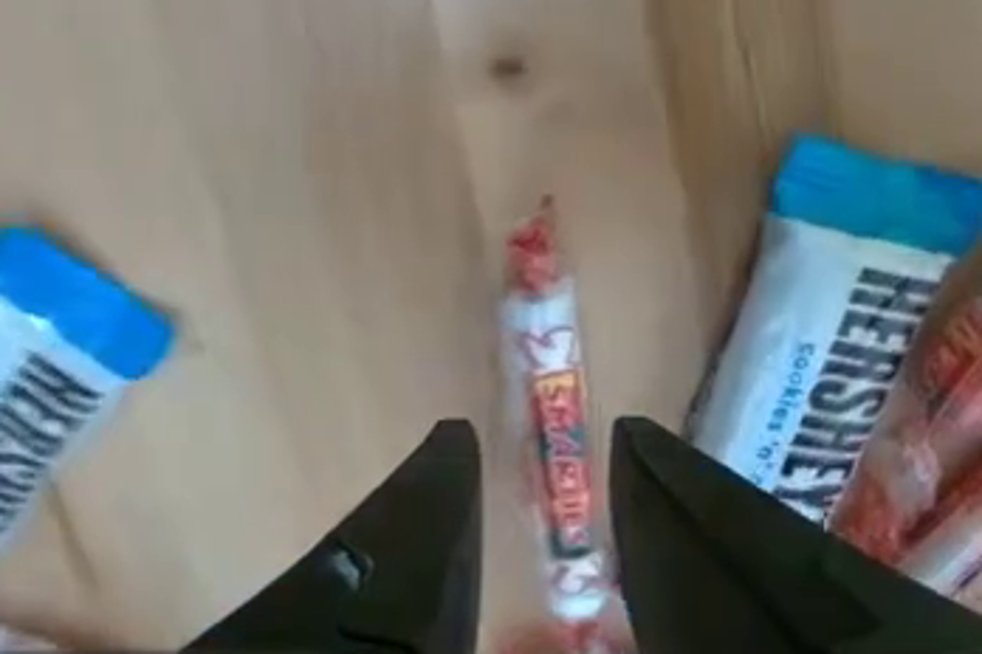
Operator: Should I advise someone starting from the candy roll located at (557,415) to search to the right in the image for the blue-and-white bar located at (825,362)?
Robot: yes
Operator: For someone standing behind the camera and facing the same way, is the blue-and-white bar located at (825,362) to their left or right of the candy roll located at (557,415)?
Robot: right
